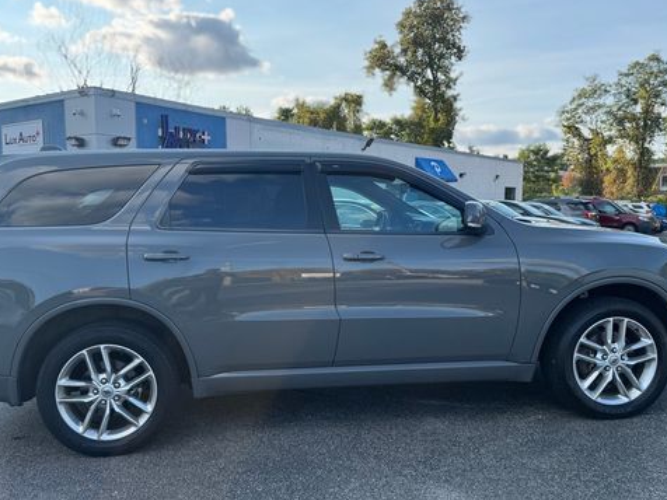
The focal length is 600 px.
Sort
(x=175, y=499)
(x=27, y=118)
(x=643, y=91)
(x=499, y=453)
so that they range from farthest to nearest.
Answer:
(x=643, y=91), (x=27, y=118), (x=499, y=453), (x=175, y=499)

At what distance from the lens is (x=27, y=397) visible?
348cm

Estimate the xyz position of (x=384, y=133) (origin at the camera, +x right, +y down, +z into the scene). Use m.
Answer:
(4.20, -9.62, 50.55)

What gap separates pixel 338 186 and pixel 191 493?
6.58ft

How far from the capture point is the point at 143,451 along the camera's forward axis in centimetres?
353

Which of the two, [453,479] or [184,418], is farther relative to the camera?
[184,418]

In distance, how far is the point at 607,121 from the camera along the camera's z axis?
5682 cm

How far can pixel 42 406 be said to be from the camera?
339cm

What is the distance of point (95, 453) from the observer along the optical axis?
3436 millimetres

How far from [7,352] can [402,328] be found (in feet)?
7.65

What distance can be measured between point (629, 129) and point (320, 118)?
28.9 meters

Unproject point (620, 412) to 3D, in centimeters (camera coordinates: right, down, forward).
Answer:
(188, 107, 400)

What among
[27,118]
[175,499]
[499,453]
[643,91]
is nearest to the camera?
[175,499]

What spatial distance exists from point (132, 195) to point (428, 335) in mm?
2008

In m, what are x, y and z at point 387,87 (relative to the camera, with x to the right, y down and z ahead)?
(4.04, -12.30, 46.37)

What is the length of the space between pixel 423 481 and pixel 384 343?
86 cm

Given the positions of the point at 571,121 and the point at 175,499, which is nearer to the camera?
the point at 175,499

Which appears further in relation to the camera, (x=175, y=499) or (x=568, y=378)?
(x=568, y=378)

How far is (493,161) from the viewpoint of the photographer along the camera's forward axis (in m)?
35.7

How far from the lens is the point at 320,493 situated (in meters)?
3.03

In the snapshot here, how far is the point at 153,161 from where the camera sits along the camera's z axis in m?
3.69

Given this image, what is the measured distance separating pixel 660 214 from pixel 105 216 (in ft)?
143

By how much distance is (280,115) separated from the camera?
53.8m
